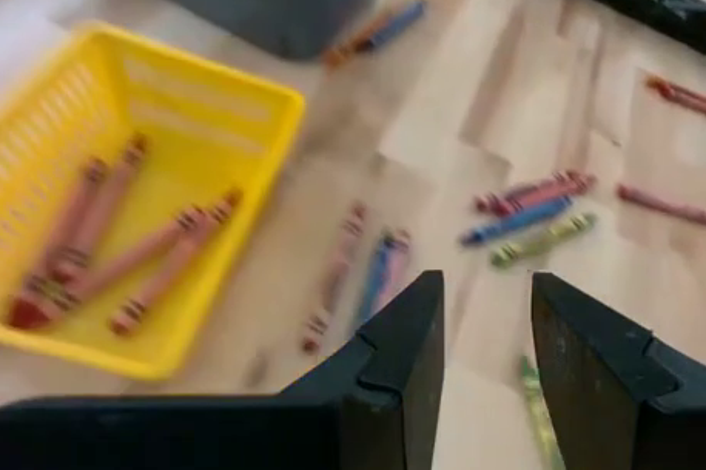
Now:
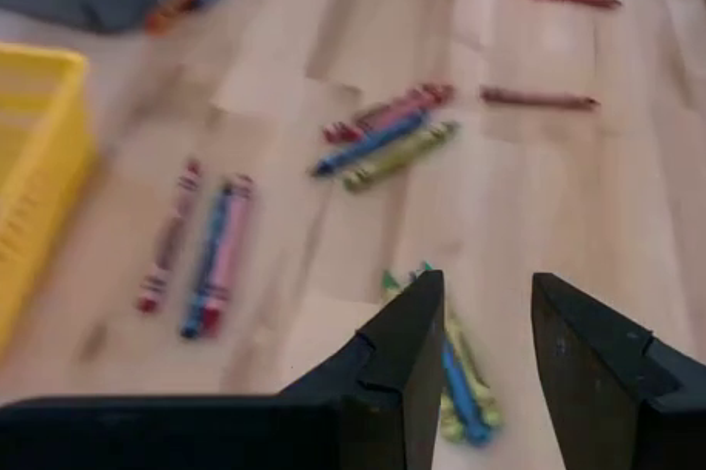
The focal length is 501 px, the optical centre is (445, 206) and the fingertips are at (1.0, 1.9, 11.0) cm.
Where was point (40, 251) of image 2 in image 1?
[221, 274]
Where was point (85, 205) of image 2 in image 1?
[260, 231]
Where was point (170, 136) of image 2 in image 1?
[339, 175]
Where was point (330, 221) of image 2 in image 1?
[476, 294]
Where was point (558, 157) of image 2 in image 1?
[685, 272]
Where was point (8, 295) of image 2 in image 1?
[193, 312]
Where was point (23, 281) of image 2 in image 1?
[205, 301]
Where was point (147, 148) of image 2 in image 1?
[317, 184]
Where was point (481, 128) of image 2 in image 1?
[617, 226]
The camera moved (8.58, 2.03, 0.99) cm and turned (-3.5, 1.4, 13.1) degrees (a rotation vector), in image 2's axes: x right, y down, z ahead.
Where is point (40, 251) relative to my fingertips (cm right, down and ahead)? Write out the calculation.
Match in image 1: (221, 274)
Lens distortion: small
Without the rotation = (221, 274) rotated by (3.5, -1.4, -13.1) degrees = (226, 294)
Disparity in x = 226 - 40 = 186 px
Pixels from centre = 226 - 445 = -219 px
Depth = (focal length * move right - pixels from centre * move ahead) / disparity = (501 * 8.58 - (-219) * 0.99) / 186 = (4298.58 - (-216.81)) / 186 = 4515.39 / 186 = 24.3 cm
Right of the camera ≈ -19.9 cm
Down from the camera ≈ 2.2 cm
From the fingertips = (right, down, depth) - fingertips = (-19.9, 2.2, 24.3) - (1.0, 1.9, 11.0) = (-20.9, 0.3, 13.3) cm
Between the fingers? no
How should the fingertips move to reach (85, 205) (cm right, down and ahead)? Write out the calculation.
Match in image 1: (260, 231)
Lens distortion: small
Without the rotation = (260, 231) rotated by (3.5, -1.4, -13.1) degrees = (254, 244)
Disparity in x = 254 - 85 = 169 px
Pixels from centre = 254 - 445 = -191 px
Depth = (focal length * move right - pixels from centre * move ahead) / disparity = (501 * 8.58 - (-191) * 0.99) / 169 = (4298.58 - (-189.09)) / 169 = 4487.67 / 169 = 26.6 cm
Right of the camera ≈ -19.3 cm
Down from the camera ≈ 0.0 cm
From the fingertips = (right, down, depth) - fingertips = (-19.3, 0.0, 26.6) - (1.0, 1.9, 11.0) = (-20.3, -1.9, 15.6) cm
Between the fingers? no
